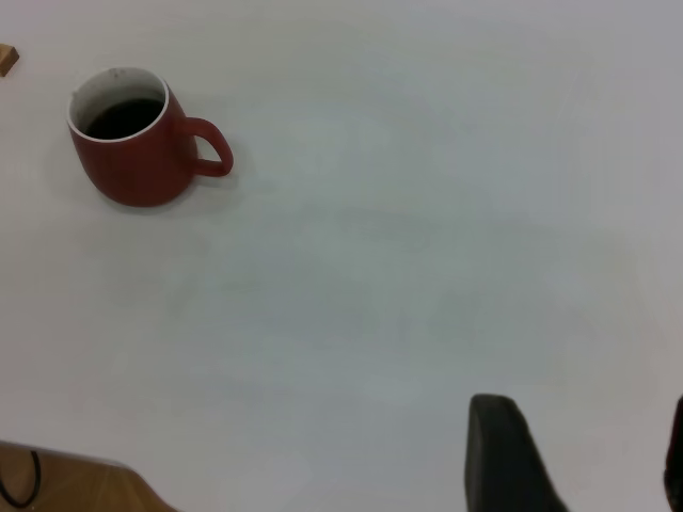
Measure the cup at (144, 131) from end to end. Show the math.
Physical size ~ 11.7 cm
Edges: (115, 68), (175, 198)
Size in pixels = sqrt((175 - 115)**2 + (198 - 68)**2) = 143 px
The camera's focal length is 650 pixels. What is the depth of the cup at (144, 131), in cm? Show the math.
Distance = focal length * physical size / size in pixels = 650 * 11.7 / 143 = 53.2 cm
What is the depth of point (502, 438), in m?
0.10
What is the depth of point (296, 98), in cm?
64.0
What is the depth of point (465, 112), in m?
0.63
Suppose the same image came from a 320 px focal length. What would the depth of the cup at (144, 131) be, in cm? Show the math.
Distance = focal length * physical size / size in pixels = 320 * 11.7 / 143 = 26.2 cm
